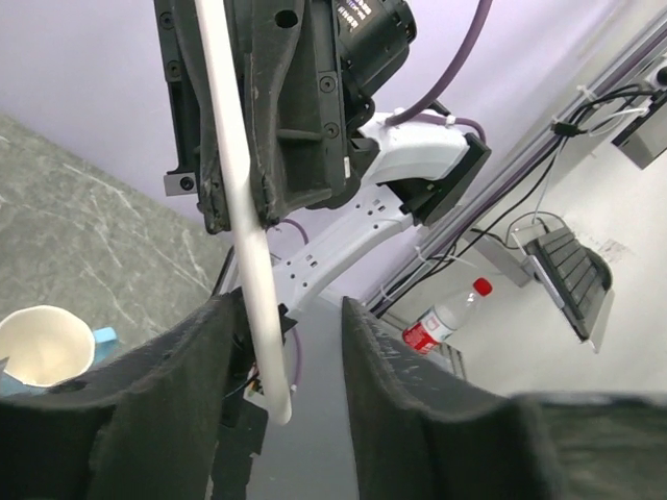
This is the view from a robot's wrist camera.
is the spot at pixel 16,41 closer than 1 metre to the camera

Yes

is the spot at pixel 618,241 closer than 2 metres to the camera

Yes

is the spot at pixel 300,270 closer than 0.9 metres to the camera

Yes

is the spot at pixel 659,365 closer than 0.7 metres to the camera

No

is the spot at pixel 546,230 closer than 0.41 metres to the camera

No

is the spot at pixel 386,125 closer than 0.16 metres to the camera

No

